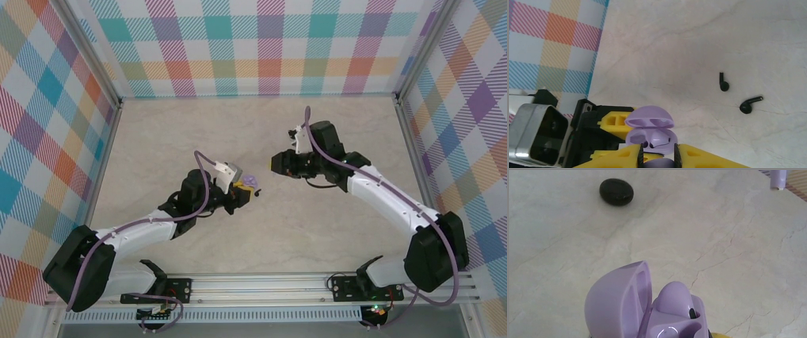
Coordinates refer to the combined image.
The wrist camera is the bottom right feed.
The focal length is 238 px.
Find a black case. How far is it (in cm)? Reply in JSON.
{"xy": [617, 192], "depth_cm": 33.5}
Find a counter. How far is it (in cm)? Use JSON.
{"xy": [726, 234], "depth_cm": 38.1}
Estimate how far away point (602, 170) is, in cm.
38.7
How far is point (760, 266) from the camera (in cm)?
35.7
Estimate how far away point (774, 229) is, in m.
0.44
